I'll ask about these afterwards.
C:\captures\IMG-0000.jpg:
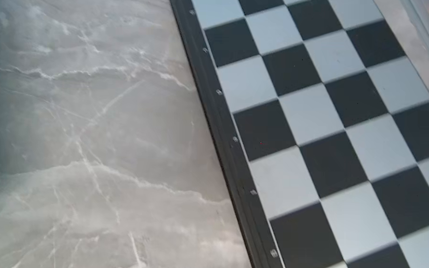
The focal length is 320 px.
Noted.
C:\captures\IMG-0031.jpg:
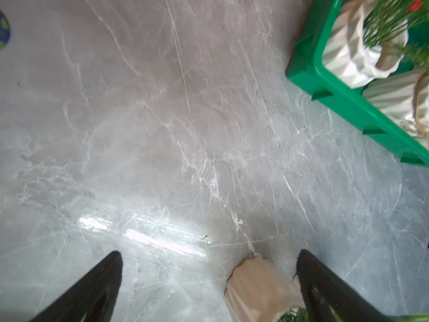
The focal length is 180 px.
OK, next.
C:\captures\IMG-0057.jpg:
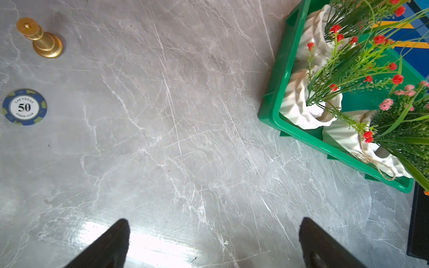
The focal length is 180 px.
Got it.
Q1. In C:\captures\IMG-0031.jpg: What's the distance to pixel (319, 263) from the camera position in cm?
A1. 8.4 centimeters or so.

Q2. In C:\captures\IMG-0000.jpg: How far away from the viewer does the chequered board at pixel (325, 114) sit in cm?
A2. Estimated at 22.2 centimeters.

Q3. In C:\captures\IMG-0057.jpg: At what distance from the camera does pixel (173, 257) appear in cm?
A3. Roughly 26.7 centimeters from the viewpoint.

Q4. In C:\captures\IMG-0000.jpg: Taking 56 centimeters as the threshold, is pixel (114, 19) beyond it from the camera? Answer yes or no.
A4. No

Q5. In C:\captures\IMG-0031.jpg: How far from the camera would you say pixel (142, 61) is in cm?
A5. Estimated at 19.5 centimeters.

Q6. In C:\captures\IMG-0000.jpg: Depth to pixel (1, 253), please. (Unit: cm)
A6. Pixel (1, 253) sits about 23.9 centimeters away.

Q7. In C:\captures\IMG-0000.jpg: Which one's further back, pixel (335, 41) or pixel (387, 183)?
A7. I'd go with pixel (335, 41).

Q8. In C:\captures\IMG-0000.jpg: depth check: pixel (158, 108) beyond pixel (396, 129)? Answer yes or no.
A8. Yes

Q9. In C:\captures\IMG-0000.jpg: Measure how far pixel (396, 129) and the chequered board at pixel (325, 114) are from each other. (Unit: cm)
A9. Estimated: 4.9 centimeters.

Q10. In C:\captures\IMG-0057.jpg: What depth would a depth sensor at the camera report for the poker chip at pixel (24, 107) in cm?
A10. 21.0 centimeters from the camera.

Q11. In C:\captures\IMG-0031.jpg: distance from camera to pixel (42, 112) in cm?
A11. Its depth is about 17.1 centimeters.

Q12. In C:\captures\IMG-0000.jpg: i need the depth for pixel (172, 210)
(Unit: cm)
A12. Looks like 24.3 centimeters.

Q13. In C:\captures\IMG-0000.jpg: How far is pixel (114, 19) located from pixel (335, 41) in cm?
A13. Somewhere around 20.0 centimeters.

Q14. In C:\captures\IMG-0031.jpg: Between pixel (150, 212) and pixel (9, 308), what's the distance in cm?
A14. Approximately 15.8 centimeters.

